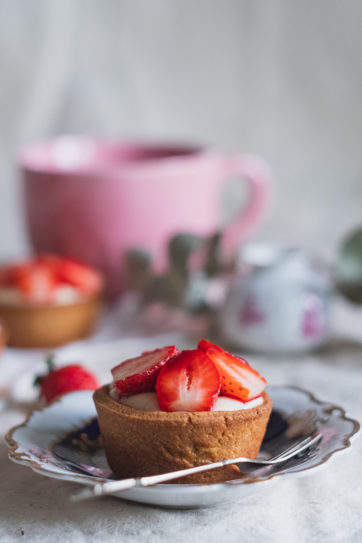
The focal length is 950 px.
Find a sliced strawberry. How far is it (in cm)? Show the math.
Pixel: (234, 373)
Edge pixels: (201, 340), (257, 396)
Apparent size = √((257 − 201)² + (396 − 340)²) = 79 px
Physical size ≈ 3.4 cm
Distance from the camera = focal length × physical size / apparent size = 950 × 3.4 / 79 = 40.9 cm
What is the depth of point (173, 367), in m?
0.396
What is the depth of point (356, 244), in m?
0.616
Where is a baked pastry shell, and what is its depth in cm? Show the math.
Pixel: (178, 438)
Edge pixels: (101, 435), (261, 440)
Apparent size = √((261 − 101)² + (440 − 435)²) = 160 px
Physical size ≈ 6.7 cm
Distance from the camera = focal length × physical size / apparent size = 950 × 6.7 / 160 = 39.8 cm
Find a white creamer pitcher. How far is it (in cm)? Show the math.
Pixel: (278, 302)
Edge pixels: (253, 349), (304, 252)
Apparent size = √((304 − 253)² + (349 − 252)²) = 110 px
Physical size ≈ 6.9 cm
Distance from the camera = focal length × physical size / apparent size = 950 × 6.9 / 110 = 59.6 cm
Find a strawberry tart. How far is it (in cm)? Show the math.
Pixel: (183, 412)
Edge pixels: (100, 424), (271, 401)
Apparent size = √((271 − 100)² + (424 − 401)²) = 173 px
Physical size ≈ 7.3 cm
Distance from the camera = focal length × physical size / apparent size = 950 × 7.3 / 173 = 40.1 cm
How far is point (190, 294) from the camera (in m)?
0.632
